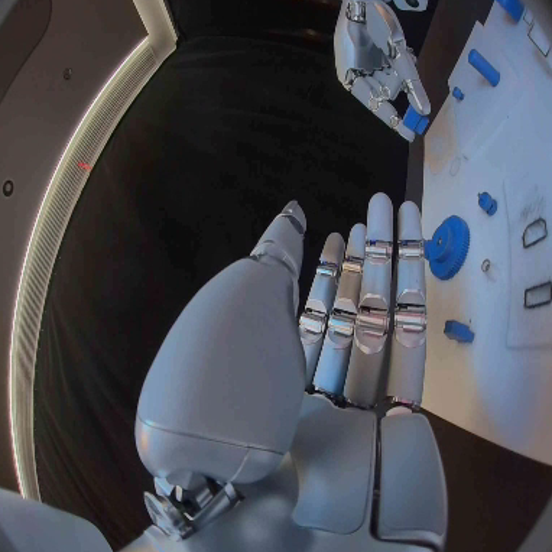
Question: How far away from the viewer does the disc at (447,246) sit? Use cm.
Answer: 16.6

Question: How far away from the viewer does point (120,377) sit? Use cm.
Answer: 56.7

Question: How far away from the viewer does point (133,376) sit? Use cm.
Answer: 56.7

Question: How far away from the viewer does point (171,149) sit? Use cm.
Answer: 71.1

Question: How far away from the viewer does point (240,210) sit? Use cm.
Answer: 64.0

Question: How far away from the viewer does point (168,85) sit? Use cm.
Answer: 80.6

